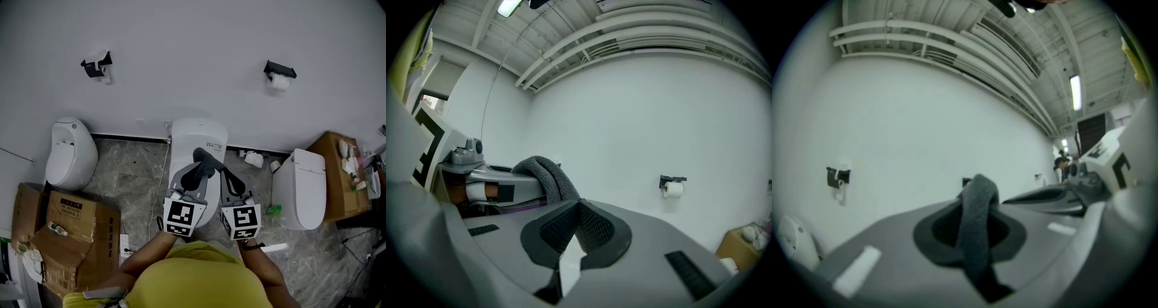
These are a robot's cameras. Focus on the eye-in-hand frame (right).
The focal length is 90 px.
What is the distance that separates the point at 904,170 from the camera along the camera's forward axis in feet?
1.968

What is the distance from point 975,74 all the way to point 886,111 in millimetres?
1313

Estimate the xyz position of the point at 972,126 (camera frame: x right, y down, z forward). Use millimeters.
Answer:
(80, -318, 1005)

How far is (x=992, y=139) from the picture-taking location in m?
1.128

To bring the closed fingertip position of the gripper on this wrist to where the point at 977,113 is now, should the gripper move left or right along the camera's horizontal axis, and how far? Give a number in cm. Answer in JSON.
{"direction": "right", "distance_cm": 14.3}

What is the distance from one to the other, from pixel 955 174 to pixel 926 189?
0.898ft

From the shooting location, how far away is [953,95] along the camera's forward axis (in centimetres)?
95.9

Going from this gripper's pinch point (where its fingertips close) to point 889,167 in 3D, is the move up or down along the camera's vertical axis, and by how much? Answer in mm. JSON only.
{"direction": "down", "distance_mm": 43}

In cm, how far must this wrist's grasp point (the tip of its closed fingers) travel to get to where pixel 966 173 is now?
76.0

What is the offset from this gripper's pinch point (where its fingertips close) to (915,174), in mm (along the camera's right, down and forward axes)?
(-387, 103, 525)

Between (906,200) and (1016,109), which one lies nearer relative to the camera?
(906,200)

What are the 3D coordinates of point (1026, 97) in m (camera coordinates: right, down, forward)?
(1.173, -1.091, 1.376)

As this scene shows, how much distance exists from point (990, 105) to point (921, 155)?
1.231 m

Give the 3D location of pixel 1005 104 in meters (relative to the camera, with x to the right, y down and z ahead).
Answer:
(0.783, -0.980, 1.555)

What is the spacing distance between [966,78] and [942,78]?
17.13 inches

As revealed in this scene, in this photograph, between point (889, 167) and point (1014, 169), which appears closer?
point (889, 167)

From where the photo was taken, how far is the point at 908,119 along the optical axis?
67.3cm

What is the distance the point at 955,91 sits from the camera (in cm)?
99.3

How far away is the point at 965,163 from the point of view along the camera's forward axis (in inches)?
34.18

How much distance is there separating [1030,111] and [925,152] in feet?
8.324

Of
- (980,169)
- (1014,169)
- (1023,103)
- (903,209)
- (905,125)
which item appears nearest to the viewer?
(903,209)

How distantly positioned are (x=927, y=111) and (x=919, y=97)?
177mm

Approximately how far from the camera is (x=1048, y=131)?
8.424 ft

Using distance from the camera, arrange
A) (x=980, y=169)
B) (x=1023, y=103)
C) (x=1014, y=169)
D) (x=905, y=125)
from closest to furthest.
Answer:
(x=905, y=125), (x=980, y=169), (x=1014, y=169), (x=1023, y=103)

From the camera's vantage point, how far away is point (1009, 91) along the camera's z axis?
138.2 centimetres

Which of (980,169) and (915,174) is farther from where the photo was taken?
(980,169)

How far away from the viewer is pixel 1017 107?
161.7 cm
